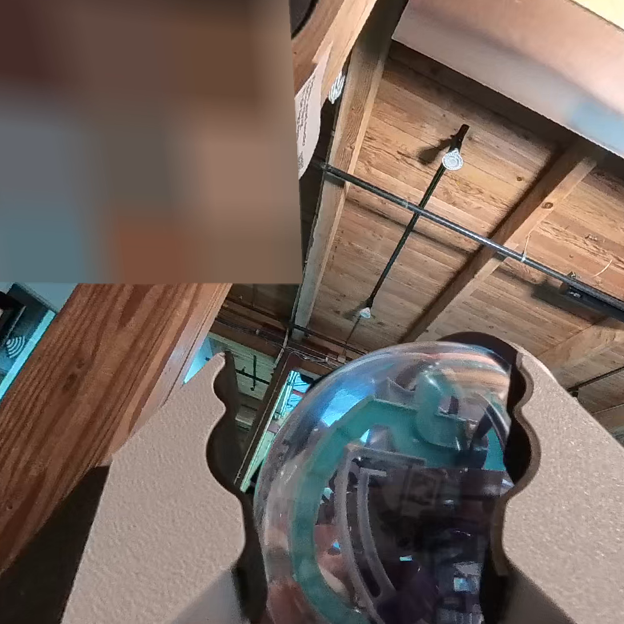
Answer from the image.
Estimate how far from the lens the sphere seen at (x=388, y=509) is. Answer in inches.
5.1 inches.
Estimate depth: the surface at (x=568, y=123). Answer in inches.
63.0 inches.
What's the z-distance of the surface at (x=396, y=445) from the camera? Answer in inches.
5.5 inches.
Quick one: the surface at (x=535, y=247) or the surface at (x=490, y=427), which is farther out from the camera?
The surface at (x=535, y=247).
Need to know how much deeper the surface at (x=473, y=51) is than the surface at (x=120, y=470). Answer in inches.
55.2 inches.
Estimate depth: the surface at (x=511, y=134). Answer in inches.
110.1 inches.
